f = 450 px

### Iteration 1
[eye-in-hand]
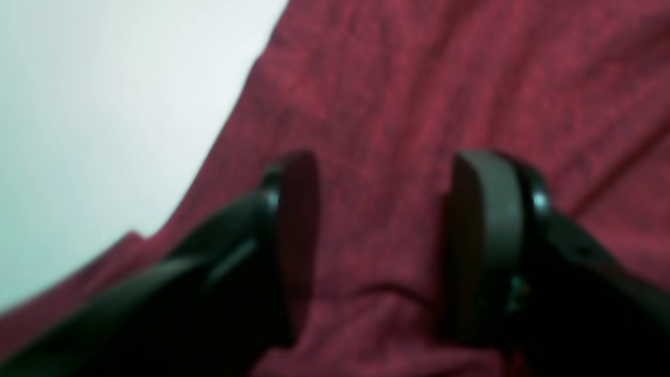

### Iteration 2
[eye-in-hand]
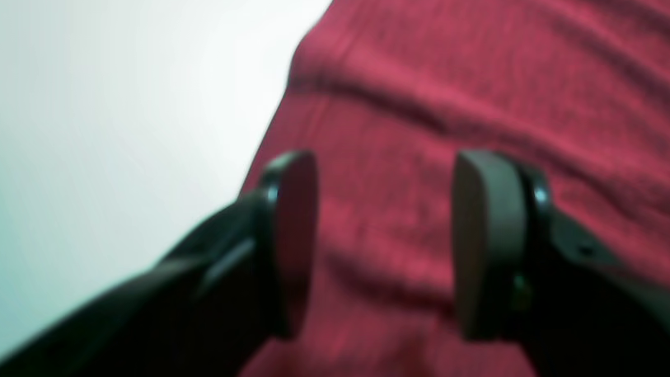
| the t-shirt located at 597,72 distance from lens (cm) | 19.9 |
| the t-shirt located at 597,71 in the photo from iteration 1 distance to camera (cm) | 14.5 |
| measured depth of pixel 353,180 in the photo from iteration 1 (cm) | 13.7 |
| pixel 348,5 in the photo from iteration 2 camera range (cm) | 21.7 |
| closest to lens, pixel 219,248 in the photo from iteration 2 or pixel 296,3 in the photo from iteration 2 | pixel 219,248 in the photo from iteration 2 |
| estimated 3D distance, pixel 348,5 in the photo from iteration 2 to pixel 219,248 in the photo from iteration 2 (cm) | 16.7 |
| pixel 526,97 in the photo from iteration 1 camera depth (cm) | 14.4 |
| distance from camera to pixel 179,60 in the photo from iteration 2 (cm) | 21.0 |
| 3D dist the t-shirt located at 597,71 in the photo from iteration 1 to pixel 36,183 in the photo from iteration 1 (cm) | 18.0 |
